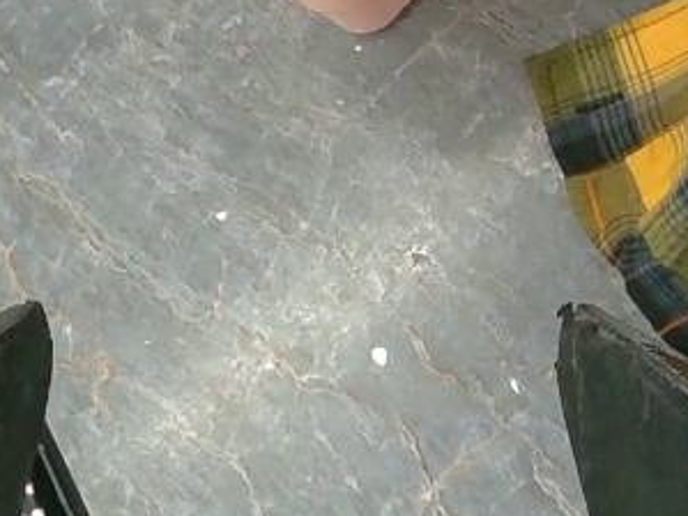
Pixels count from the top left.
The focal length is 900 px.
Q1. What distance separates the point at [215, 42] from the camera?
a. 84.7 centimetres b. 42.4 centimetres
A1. b

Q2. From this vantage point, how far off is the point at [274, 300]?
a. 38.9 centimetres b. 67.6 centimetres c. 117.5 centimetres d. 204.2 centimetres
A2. a

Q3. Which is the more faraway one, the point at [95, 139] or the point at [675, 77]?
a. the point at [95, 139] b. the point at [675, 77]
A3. a

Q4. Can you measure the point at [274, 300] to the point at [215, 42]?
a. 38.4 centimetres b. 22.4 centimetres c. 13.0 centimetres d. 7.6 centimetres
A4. c

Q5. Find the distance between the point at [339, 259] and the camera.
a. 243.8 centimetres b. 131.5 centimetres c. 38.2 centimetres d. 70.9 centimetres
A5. c

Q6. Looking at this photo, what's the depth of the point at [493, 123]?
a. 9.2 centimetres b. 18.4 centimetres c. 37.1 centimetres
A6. c

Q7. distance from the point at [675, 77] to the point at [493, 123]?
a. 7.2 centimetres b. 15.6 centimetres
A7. a

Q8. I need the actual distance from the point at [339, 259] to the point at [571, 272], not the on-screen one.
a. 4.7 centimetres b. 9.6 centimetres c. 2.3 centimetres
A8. b

